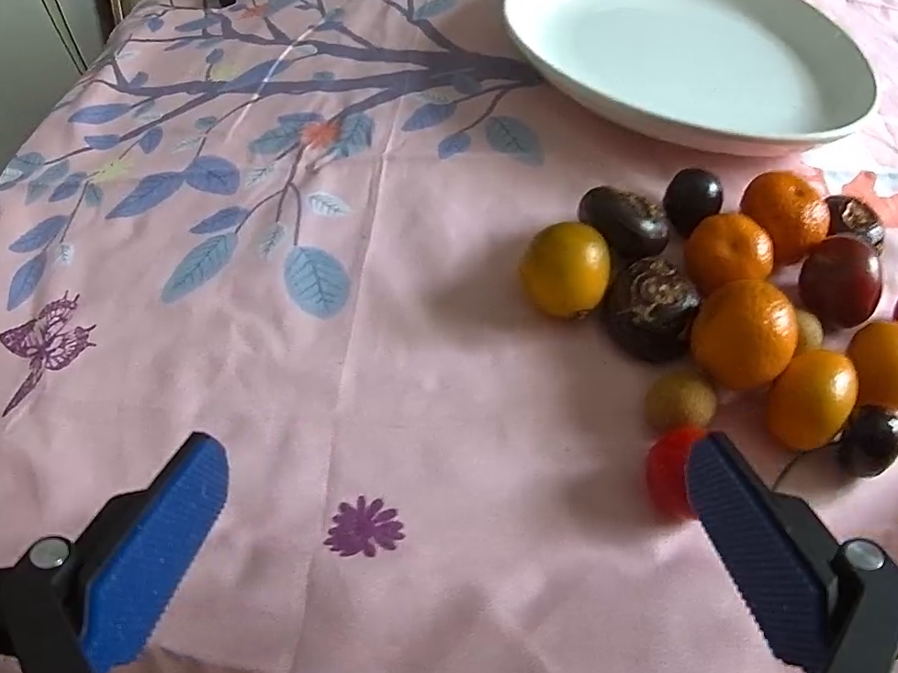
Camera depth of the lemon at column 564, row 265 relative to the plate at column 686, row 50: closer.
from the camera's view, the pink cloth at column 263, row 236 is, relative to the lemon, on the left.
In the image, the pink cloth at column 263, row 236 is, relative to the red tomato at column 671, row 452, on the left.
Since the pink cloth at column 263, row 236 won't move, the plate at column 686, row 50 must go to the left in the image to meet it.
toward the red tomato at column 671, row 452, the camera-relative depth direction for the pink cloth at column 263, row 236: closer
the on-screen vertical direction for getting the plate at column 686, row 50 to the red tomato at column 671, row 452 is down
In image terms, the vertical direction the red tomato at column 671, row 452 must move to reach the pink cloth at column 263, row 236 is up.
